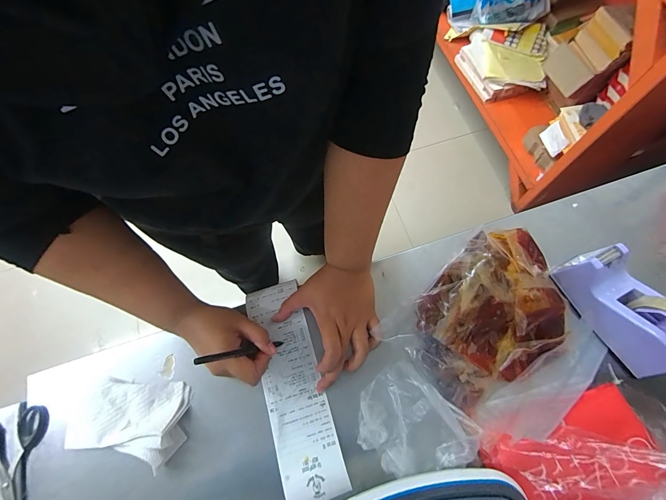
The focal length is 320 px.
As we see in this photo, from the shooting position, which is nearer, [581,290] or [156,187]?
[156,187]

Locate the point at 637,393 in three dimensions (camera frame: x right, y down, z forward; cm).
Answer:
(36.5, 17.2, 38.1)

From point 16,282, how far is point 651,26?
2.292 m

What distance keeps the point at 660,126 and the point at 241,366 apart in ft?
4.556

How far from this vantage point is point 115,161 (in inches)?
9.17

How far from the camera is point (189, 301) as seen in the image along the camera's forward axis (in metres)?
0.400

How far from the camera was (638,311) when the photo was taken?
1.260ft

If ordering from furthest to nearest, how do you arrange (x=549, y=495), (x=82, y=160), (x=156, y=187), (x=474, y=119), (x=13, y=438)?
(x=474, y=119) > (x=13, y=438) > (x=549, y=495) > (x=156, y=187) > (x=82, y=160)

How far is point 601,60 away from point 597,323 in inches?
45.46

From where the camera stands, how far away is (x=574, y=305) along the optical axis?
1.471 feet

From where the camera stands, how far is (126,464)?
0.411 meters

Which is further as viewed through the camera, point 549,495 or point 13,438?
point 13,438

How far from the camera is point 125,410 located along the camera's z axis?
0.415 metres

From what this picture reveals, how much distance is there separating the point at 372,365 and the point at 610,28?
4.719 ft

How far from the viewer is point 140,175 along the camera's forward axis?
252 mm

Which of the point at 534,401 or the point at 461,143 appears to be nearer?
the point at 534,401

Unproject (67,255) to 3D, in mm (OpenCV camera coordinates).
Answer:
(-289, 6, 347)

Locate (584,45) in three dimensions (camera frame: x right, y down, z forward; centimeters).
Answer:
(90.6, -73.7, 114.4)

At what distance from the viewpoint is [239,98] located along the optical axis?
0.216m

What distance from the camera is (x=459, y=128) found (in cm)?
163.3

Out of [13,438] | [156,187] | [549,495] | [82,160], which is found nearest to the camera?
[82,160]

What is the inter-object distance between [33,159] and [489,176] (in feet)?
5.276

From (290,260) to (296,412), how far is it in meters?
0.914
